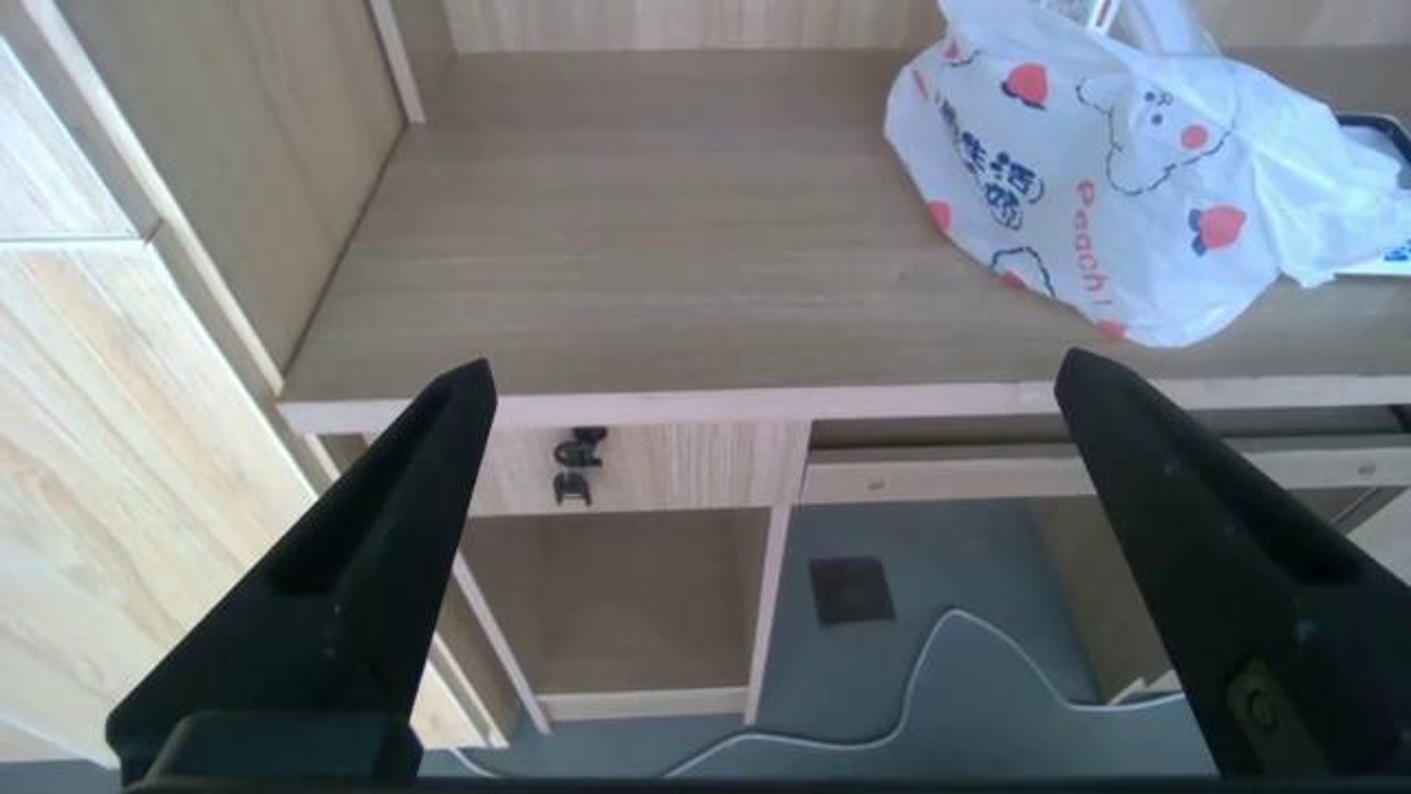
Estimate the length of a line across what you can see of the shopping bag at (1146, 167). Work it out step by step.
True span ≈ 26.5 cm
Endpoints: (932, 45), (1334, 275)
Span in the image = √((1334 − 932)² + (275 − 45)²) = 463 px
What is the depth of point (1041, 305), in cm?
46.9
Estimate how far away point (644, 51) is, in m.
0.70
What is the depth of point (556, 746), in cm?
95.7
